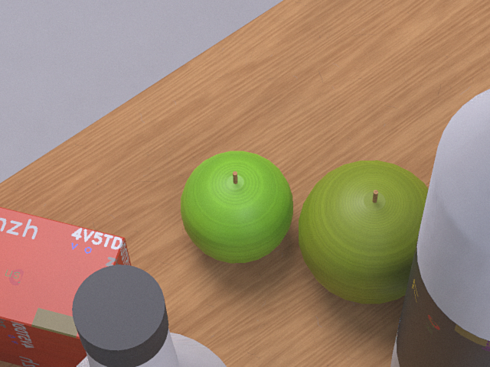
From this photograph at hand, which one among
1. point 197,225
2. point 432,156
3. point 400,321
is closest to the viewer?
point 400,321

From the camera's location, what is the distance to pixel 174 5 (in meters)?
1.615

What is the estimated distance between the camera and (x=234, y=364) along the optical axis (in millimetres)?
727

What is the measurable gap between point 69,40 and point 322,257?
956 mm

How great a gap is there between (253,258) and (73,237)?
10.6 centimetres

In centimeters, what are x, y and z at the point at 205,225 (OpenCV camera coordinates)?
(-2.2, 2.3, 71.6)

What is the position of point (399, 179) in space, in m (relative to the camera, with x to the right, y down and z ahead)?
(0.083, -0.002, 0.702)

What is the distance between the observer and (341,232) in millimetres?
689

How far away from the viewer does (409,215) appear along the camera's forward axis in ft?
2.267

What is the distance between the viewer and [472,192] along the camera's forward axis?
49.8cm

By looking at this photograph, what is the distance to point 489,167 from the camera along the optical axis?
489 mm

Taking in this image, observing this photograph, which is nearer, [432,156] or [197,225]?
[197,225]

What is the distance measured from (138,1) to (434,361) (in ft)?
3.512

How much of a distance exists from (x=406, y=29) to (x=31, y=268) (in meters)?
0.301

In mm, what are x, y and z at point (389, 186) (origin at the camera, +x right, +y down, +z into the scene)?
(77, 1, 697)

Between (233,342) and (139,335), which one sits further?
(233,342)

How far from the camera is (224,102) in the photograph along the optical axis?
0.810m

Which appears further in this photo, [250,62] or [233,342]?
[250,62]

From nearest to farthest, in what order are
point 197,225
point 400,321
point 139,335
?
point 139,335 < point 400,321 < point 197,225

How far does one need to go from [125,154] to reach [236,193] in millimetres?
108

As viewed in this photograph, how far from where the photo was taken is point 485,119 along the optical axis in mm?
496

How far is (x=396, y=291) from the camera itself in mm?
703

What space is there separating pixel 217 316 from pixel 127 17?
0.920 metres
